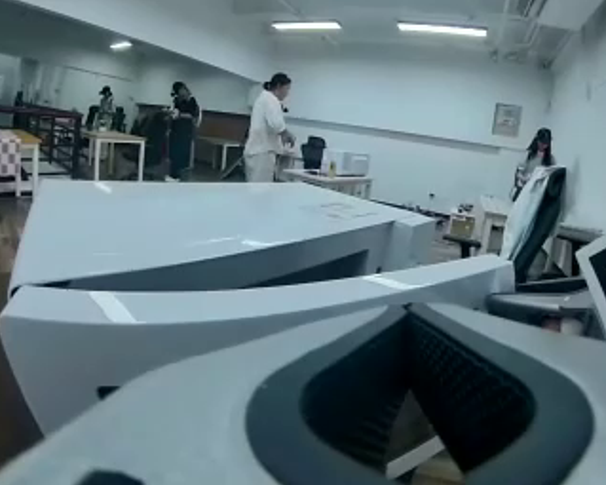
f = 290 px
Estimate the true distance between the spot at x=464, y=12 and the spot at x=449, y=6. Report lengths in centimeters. 24 cm
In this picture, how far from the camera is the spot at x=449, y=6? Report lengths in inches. The spot at x=449, y=6 sits about 109 in away.
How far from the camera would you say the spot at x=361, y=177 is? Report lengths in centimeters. The camera is 294 cm from the spot at x=361, y=177.
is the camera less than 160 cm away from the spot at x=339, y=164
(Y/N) N.
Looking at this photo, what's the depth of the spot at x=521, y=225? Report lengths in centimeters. I'd say 116 cm.
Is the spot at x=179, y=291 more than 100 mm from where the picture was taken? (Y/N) Y.
